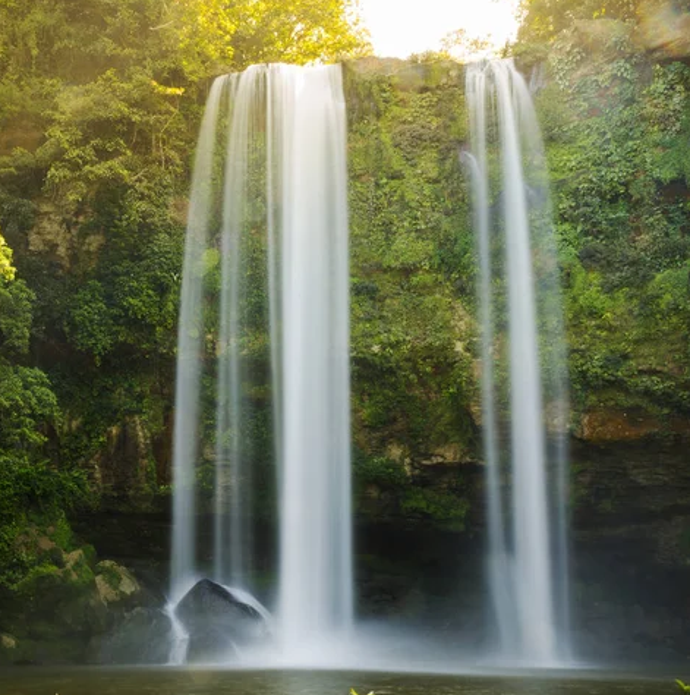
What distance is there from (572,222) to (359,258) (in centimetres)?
520

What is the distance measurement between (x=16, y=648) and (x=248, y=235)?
1078cm

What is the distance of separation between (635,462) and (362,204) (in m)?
9.00

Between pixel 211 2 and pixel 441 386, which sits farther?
pixel 211 2

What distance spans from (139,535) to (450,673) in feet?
29.0

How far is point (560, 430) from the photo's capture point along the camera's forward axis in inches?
732

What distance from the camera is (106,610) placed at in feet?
59.2

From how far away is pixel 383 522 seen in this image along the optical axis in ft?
67.5

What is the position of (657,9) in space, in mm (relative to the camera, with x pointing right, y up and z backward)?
(8078, 8743, -21789)

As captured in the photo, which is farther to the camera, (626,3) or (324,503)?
(626,3)

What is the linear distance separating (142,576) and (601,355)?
11978 millimetres

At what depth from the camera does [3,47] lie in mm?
23211

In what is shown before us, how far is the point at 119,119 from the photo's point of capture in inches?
850

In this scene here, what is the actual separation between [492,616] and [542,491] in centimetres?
359

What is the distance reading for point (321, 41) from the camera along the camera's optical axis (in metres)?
29.7

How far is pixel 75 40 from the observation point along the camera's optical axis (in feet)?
77.3

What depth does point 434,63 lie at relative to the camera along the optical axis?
2259 centimetres

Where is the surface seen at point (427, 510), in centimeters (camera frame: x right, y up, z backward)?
(193, -384, -2007)

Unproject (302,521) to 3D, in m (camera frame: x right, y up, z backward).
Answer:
(-0.95, -3.89, -19.15)

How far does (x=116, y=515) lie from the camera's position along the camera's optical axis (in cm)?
2043
